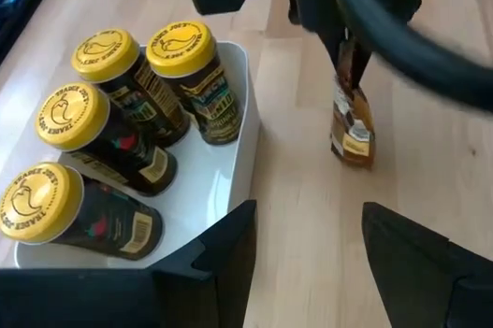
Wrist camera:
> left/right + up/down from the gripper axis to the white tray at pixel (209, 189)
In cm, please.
7.2 centimetres left, then 6.3 centimetres down
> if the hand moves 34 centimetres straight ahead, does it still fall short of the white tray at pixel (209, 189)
no
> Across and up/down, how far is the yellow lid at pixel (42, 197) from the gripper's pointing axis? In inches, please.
5.7 inches left, then 0.9 inches down
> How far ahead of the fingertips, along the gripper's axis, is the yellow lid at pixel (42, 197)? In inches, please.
2.3 inches
